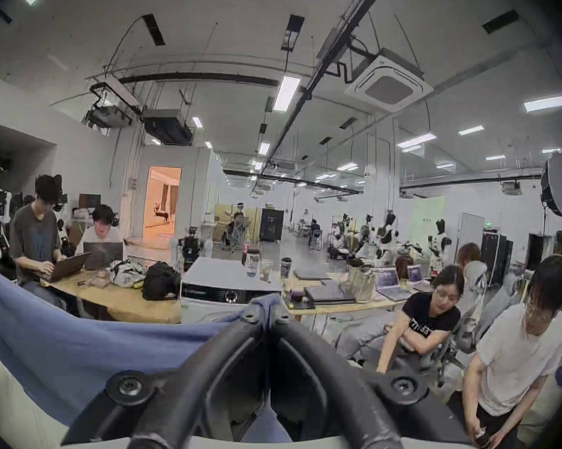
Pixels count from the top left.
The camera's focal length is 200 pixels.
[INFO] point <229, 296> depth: 39.4 in
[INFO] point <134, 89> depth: 144.0 in
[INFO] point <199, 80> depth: 177.5 in
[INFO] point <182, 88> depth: 186.5 in
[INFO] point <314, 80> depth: 109.2 in
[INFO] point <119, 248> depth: 41.7 in
